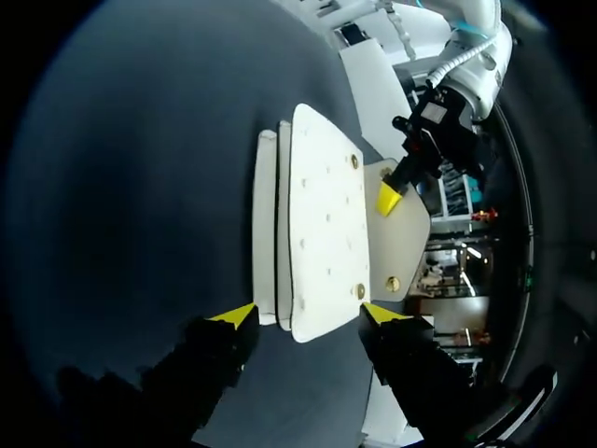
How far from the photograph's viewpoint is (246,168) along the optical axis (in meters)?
0.167

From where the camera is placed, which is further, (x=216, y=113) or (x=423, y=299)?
(x=423, y=299)

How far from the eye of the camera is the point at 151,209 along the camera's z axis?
100 mm

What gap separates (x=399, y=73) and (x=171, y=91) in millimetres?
3133

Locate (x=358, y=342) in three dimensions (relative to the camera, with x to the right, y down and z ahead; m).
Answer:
(0.100, 0.221, 0.342)

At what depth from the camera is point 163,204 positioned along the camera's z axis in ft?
0.351

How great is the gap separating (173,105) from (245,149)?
3.24 inches

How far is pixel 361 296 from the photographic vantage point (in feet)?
0.700

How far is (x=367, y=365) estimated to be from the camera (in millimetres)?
391

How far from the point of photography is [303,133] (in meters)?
0.149

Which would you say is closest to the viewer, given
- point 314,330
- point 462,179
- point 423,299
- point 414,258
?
point 314,330

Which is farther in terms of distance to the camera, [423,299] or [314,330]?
[423,299]

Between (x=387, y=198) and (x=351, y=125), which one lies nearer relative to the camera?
(x=387, y=198)

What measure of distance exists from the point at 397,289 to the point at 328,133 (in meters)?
0.196

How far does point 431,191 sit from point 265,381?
2.756 meters

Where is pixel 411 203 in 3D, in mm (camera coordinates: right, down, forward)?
(128, -34, 220)

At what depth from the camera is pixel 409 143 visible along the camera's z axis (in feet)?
0.638

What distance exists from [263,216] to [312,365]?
0.678 ft

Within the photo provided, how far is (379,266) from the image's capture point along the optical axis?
0.242m

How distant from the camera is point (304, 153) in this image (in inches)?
5.82

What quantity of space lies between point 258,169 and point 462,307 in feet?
13.848

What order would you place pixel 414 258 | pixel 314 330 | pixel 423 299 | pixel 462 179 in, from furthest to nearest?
pixel 423 299 → pixel 462 179 → pixel 414 258 → pixel 314 330

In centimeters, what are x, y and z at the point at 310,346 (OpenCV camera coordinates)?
(0.2, 14.7, 22.2)
